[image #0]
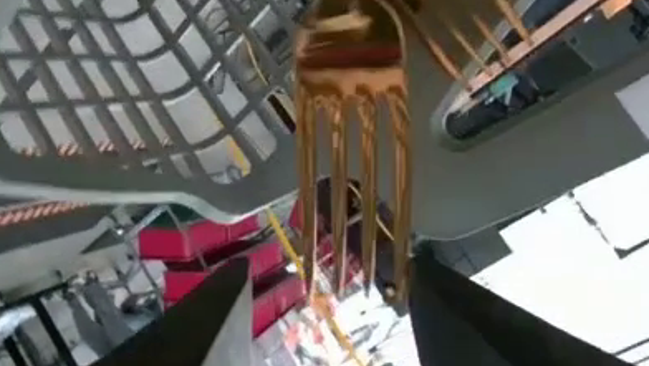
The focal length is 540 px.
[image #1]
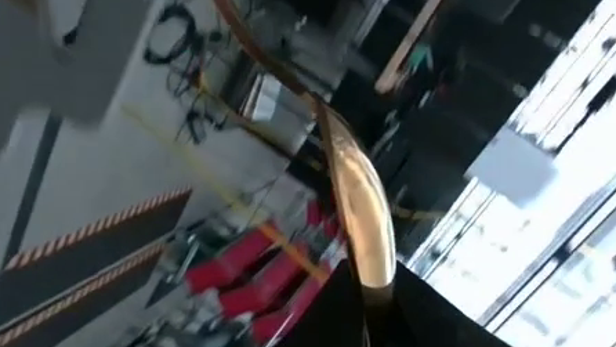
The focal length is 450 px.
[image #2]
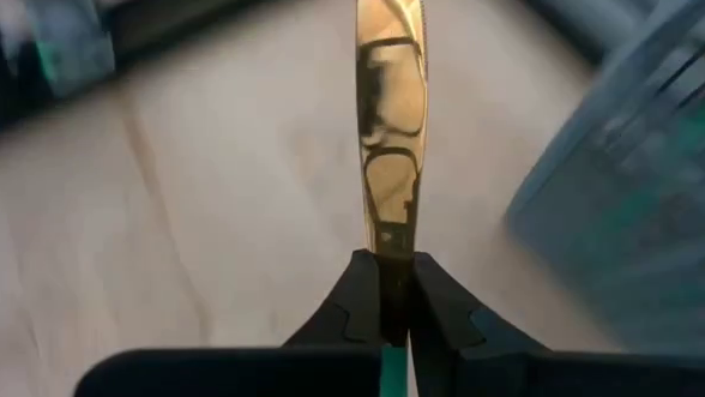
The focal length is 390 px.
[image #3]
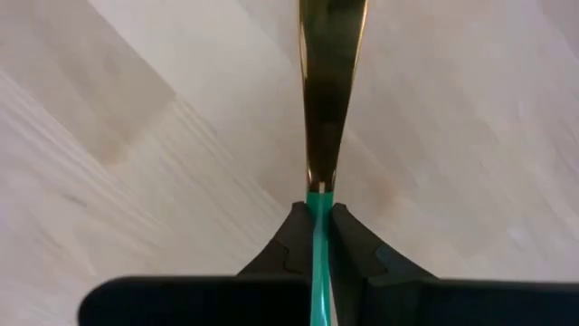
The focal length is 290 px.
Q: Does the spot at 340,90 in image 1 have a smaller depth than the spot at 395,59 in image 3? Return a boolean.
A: false
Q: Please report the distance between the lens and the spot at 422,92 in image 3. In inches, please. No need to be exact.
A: 5 inches
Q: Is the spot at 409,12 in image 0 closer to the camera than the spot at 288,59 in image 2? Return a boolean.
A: true
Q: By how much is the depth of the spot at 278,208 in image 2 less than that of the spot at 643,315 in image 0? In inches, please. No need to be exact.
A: 117 inches
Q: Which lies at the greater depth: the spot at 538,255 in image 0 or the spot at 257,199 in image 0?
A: the spot at 538,255 in image 0
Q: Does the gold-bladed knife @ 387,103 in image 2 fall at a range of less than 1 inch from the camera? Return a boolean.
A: false
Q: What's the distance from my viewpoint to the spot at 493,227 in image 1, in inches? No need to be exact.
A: 136 inches
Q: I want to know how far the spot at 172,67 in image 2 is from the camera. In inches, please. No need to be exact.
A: 12 inches
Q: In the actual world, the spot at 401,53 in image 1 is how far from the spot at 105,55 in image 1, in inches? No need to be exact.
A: 84 inches
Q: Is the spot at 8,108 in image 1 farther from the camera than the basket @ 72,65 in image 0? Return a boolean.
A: true
